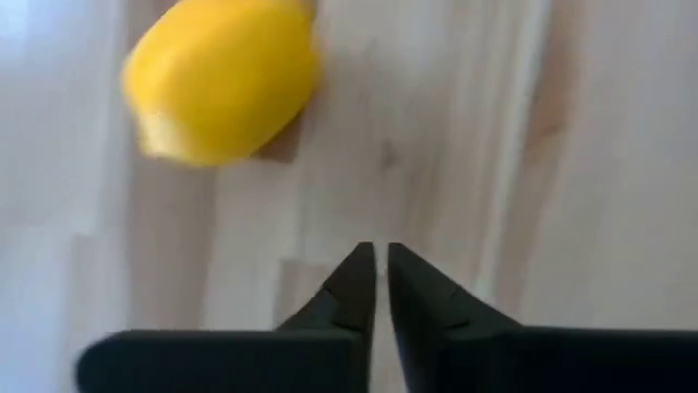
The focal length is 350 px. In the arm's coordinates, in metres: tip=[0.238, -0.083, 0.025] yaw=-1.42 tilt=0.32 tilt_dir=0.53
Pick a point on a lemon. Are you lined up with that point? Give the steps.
Lemon: pixel (221, 67)
Spot straight below the gripper: (386, 241)
Offset right in the image ≈ -0.047 m
Offset up in the image ≈ 0.058 m
Image right, in the arm's axes = (cos(yaw), sin(yaw)) = (cos(-1.42), sin(-1.42)) = (0.150, -0.989)
Image up, in the arm's axes = (-sin(yaw), cos(yaw)) = (0.989, 0.150)
Move = offset right × image right + offset up × image up = -0.047 × (0.150, -0.989) + 0.058 × (0.989, 0.150) = (0.050, 0.055) m
Goal = tip + move = (0.238, -0.083) + (0.050, 0.055) = (0.288, -0.028) m
Length of the move = √(0.050² + 0.055²) = 0.074 m
Lined up (within 0.02 m)? 0.074 ≥ 0.02, so no
